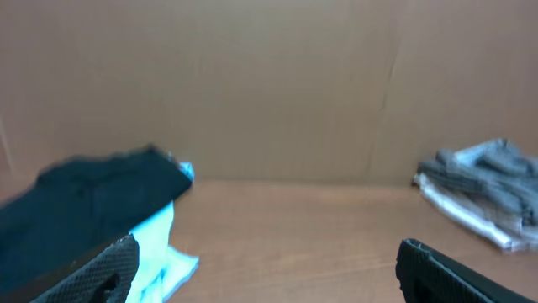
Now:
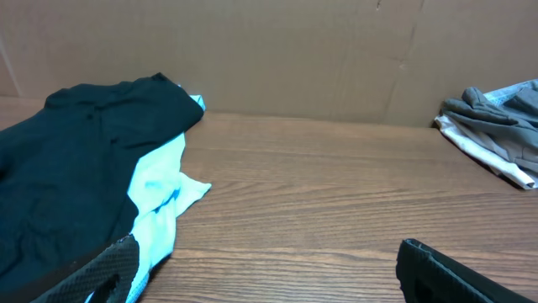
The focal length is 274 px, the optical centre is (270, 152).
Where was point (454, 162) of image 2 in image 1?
[435, 222]
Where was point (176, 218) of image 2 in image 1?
[163, 299]
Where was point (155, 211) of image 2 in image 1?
[143, 292]
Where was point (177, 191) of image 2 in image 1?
[165, 269]
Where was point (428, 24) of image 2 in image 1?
[396, 96]
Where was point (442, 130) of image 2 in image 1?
[422, 188]
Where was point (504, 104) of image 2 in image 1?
[475, 162]
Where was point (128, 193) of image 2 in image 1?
hidden
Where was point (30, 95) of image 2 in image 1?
[22, 168]
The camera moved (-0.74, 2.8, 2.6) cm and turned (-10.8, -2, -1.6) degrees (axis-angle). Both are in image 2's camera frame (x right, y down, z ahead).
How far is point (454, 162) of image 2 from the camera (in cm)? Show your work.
Match in image 1: (435, 222)
Lens distortion: small
With the camera's turn undone = (435, 222) rotated by (10.8, 2, 1.6) degrees = (442, 174)
Disparity in x = 442 - 454 = -12 px
Pixels from centre = 442 - 270 = 172 px
Depth = (focal length * move right - pixels from centre * move ahead) / disparity = (274 * (-0.74) - 172 * 2.6) / (-12) = (-202.76 - 447.2) / (-12) = -649.96 / (-12) = 54.2 cm
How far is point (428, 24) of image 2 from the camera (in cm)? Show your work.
Match in image 1: (396, 96)
Lens distortion: small
With the camera's turn undone = (396, 96) rotated by (10.8, 2, 1.6) degrees = (418, 42)
Disparity in y = 42 - 24 = 18 px
Pixels from centre = 42 - 152 = -110 px
Depth = (focal length * move down - pixels from centre * move ahead) / disparity = (274 * 2.8 - (-110) * 2.6) / 18 = (767.2 - (-286)) / 18 = 1053.2 / 18 = 58.5 cm
